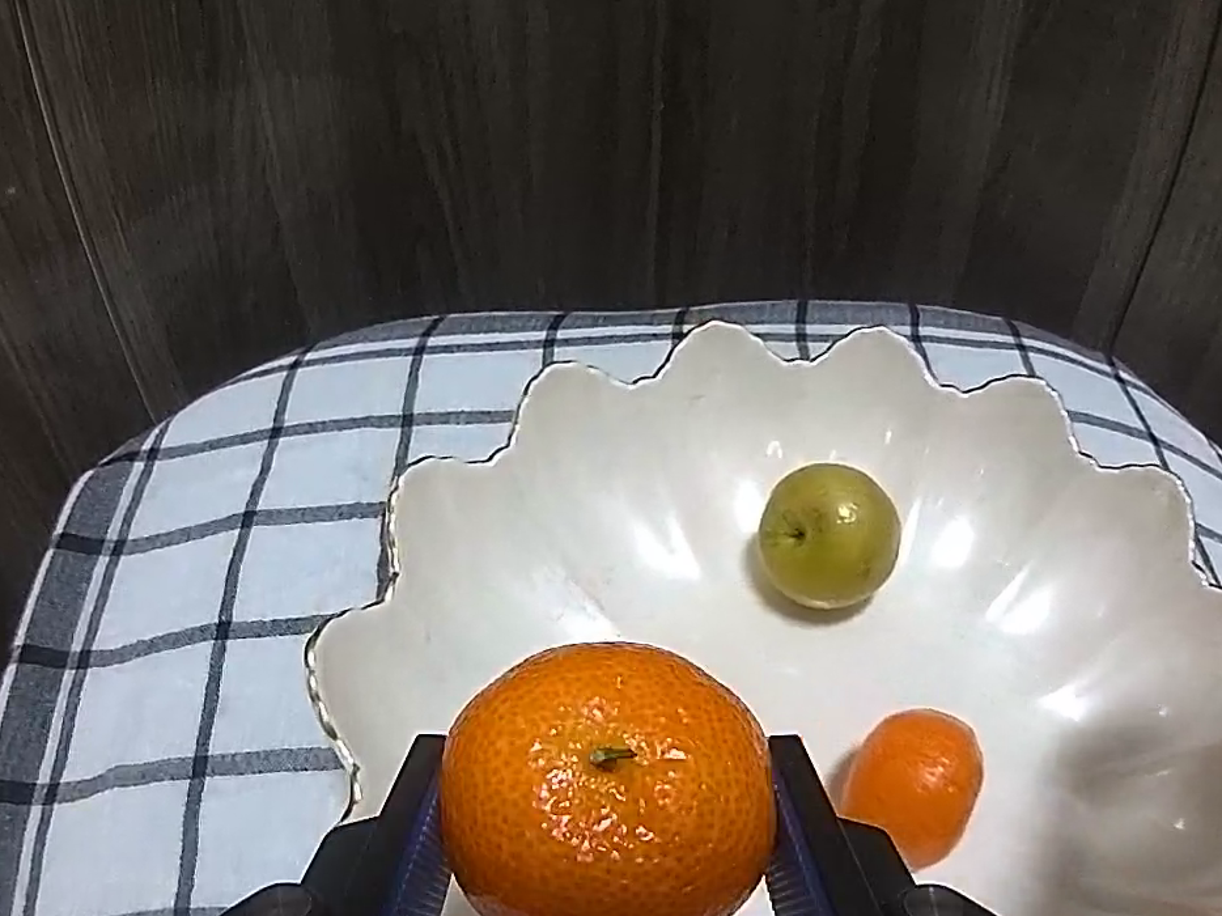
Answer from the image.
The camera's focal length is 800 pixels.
How wide does the hand have to open to take the green fruit (inches)?
Answer:
~1.8 in.
Work out how far the blue-checked cloth is from the camera's viewpoint. Measure in inches.
Answer:
~8.7 in.
I'd like the distance from the camera to the white scalloped bowl. Measure in inches.
Answer:
~10.3 in.
Which sits further from the lens, the green fruit or the small orange at pixel 603,784?
Answer:
The green fruit.
